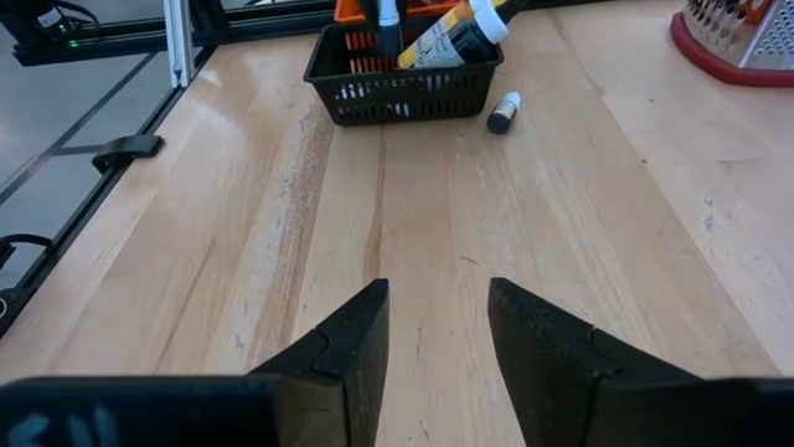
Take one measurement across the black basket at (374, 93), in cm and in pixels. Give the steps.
Real size ≈ 14.8 cm
Edges: (308, 67), (486, 96)
Apparent size = √((486 - 308)² + (96 - 67)²) = 180 px
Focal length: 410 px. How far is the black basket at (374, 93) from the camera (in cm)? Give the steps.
Distance = focal length × real size / apparent size = 410 × 14.8 / 180 = 33.7 cm
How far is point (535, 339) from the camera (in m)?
0.08
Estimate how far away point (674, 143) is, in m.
0.30
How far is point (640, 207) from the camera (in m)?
0.26
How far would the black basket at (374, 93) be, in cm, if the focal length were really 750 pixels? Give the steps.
Distance = focal length × real size / apparent size = 750 × 14.8 / 180 = 61.7 cm
